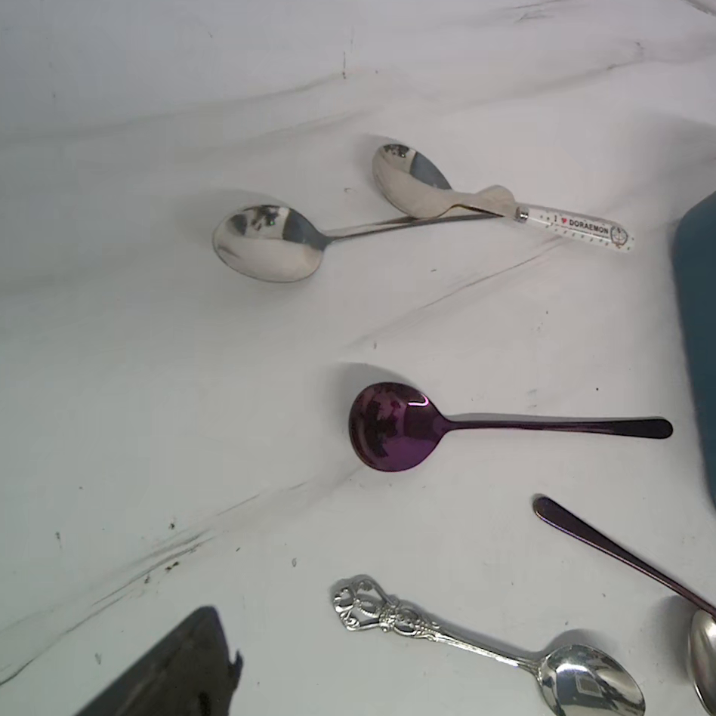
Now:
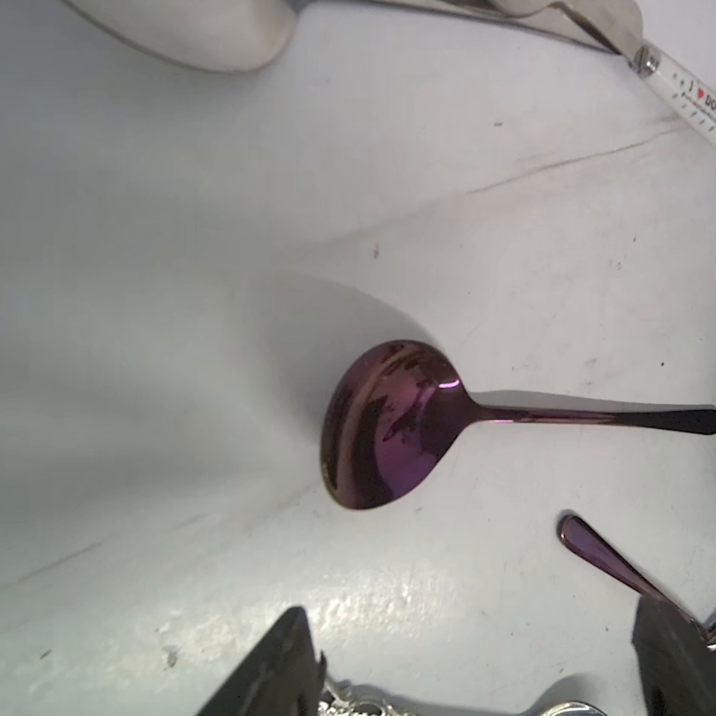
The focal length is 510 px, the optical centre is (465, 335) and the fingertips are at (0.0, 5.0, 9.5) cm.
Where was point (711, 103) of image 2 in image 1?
[575, 223]
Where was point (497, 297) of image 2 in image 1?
[452, 358]
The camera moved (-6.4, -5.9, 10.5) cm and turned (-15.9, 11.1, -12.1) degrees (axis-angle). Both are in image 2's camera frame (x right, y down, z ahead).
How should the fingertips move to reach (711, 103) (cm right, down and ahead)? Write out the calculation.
Same point in image 1: (575, 223)
Lens distortion: small
With the camera's turn undone = (575, 223) rotated by (15.9, -11.1, 12.1) degrees = (519, 85)
Disparity in x = 519 − 711 = -192 px
Pixels from centre = 519 − 465 = 54 px
Depth = (focal length × move right − pixels from centre × move ahead) / disparity = (510 × (-6.4) − 54 × 10.5) / (-192) = (-3264 − 567) / (-192) = -3831 / (-192) = 20.0 cm
Right of the camera ≈ 9.6 cm
Down from the camera ≈ -8.5 cm
From the fingertips = (right, down, depth) − fingertips = (9.6, -8.5, 20.0) − (0.0, 5.0, 9.5) = (9.6, -13.5, 10.5) cm
If I closed now, would that point be between the fingertips? no
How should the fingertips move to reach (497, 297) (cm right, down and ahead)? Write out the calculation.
Same point in image 1: (452, 358)
Lens distortion: small
With the camera's turn undone = (452, 358) rotated by (15.9, -11.1, 12.1) degrees = (360, 199)
Disparity in x = 360 − 497 = -137 px
Pixels from centre = 360 − 465 = -105 px
Depth = (focal length × move right − pixels from centre × move ahead) / disparity = (510 × (-6.4) − (-105) × 10.5) / (-137) = (-3264 − (-1102.5)) / (-137) = -2161.5 / (-137) = 15.8 cm
Right of the camera = (x − centre x) × depth / focal length = (497 − 465) × 15.8 / 510 = 1.0 cm
Down from the camera = (y − centre y) × depth / focal length = (297 − 335) × 15.8 / 510 = -1.2 cm
From the fingertips = (right, down, depth) − fingertips = (1.0, -1.2, 15.8) − (0.0, 5.0, 9.5) = (1.0, -6.2, 6.3) cm
If I closed now, would that point be between the fingertips? no
